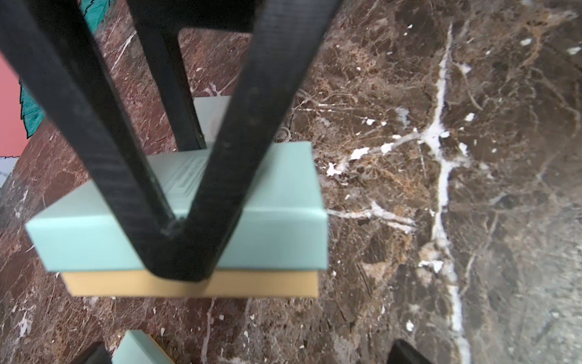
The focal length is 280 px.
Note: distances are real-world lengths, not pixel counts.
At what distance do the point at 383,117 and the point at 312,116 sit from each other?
0.196 feet

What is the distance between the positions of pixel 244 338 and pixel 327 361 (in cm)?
6.2

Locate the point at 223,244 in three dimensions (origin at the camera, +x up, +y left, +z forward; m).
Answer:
(-0.013, 0.016, 0.064)

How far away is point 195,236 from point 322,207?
0.097 ft

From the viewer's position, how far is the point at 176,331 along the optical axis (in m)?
0.226

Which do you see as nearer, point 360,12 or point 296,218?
point 296,218

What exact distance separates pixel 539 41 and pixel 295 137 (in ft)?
0.603

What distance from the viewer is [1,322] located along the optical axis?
0.293m

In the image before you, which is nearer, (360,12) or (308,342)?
(308,342)

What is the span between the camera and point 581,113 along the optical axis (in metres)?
0.211

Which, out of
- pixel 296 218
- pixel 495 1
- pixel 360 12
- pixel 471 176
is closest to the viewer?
pixel 296 218

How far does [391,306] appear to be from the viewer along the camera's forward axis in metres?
0.194

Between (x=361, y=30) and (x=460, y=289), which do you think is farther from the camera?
(x=361, y=30)

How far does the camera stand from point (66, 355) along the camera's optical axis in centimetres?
24.8

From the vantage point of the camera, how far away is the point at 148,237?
2.37 inches

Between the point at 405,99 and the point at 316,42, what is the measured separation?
0.231 metres

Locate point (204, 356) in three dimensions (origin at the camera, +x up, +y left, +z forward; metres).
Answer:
(-0.129, 0.069, 0.212)

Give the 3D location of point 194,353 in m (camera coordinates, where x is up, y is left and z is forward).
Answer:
(-0.130, 0.078, 0.215)

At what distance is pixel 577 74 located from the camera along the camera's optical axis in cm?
22.1

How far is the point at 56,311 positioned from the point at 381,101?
38.7 centimetres

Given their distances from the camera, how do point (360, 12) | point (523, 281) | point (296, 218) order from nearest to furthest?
point (296, 218) < point (523, 281) < point (360, 12)

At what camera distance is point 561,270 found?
0.180 metres

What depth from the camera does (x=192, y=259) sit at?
0.063 m
